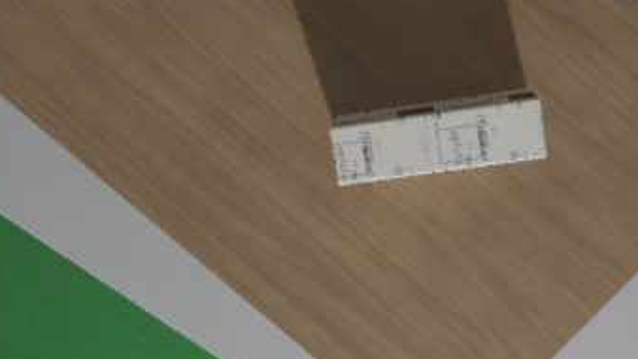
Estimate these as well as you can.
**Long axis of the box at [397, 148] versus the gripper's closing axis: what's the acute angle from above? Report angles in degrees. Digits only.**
9

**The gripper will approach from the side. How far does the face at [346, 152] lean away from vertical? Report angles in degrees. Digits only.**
90

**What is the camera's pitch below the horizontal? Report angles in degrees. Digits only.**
74

